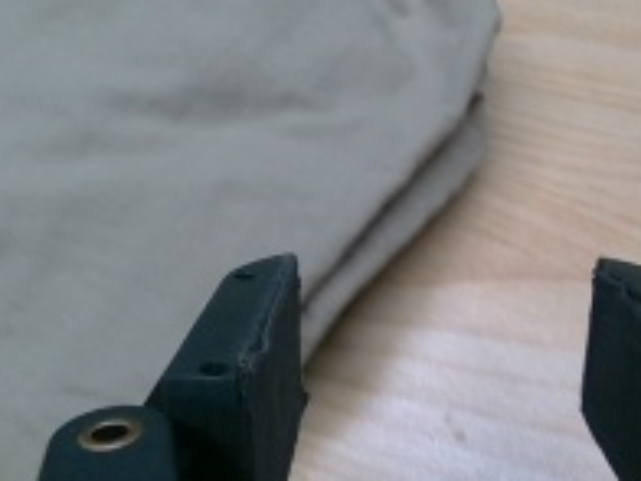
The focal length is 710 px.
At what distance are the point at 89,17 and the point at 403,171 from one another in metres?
0.094

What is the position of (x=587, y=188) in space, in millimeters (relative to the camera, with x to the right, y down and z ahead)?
(74, -15, 193)

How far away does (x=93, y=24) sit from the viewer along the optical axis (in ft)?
0.643

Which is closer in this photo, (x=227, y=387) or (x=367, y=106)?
(x=227, y=387)

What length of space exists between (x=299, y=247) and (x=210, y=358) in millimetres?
83

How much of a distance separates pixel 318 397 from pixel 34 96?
10.3 centimetres

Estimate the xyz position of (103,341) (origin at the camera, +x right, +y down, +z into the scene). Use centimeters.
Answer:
(-4.5, 2.2, 15.3)

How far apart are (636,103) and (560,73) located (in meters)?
0.027

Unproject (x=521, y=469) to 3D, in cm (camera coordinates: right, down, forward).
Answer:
(4.2, 4.8, 14.3)

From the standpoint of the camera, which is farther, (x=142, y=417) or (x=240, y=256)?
(x=240, y=256)

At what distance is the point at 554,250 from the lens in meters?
0.180

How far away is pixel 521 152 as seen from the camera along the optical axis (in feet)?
0.677

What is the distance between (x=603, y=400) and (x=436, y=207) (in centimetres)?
9.1

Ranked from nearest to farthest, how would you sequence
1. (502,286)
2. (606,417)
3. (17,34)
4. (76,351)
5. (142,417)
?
(142,417), (606,417), (76,351), (502,286), (17,34)

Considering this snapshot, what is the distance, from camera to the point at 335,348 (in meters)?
0.171

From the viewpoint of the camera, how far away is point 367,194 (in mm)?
166

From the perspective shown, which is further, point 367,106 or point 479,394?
point 367,106

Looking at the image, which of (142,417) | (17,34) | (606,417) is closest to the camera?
(142,417)

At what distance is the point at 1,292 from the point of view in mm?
162

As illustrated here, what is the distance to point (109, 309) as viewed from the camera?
0.513 feet

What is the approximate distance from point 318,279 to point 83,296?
51mm

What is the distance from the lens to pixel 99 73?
187 millimetres

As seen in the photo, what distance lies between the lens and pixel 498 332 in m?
0.166
